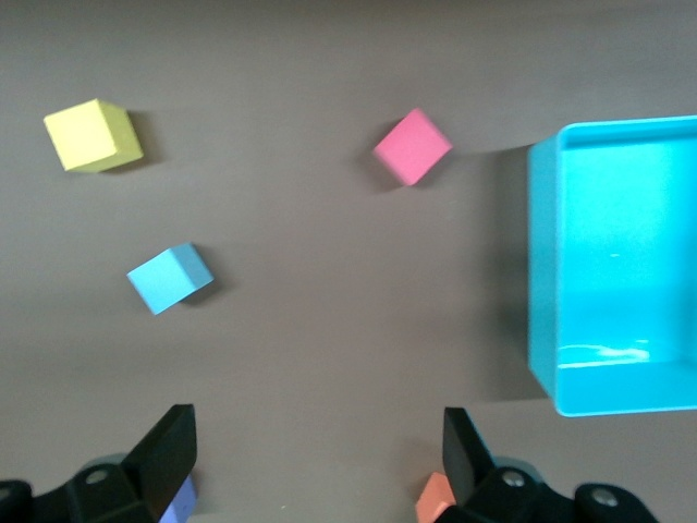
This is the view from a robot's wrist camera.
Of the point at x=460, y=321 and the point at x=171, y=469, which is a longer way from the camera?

point at x=460, y=321

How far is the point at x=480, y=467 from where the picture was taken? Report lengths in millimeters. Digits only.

114

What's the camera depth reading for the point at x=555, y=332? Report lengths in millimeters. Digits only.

461

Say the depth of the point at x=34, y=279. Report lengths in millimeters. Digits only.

549

